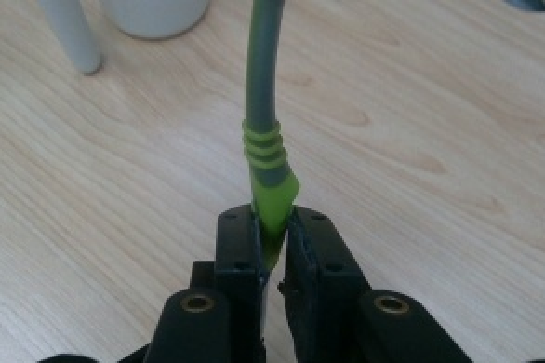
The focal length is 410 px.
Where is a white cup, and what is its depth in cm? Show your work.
Position in the image: (153, 19)
Endpoints: (112, 19), (199, 19)
Size in pixels = 199 - 112 = 87 px
Real size ≈ 5.4 cm
Depth = focal length · real size / size in pixels = 410 · 5.4 / 87 = 25.4 cm
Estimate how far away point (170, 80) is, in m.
0.246
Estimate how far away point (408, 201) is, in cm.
22.0
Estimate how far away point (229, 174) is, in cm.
22.5
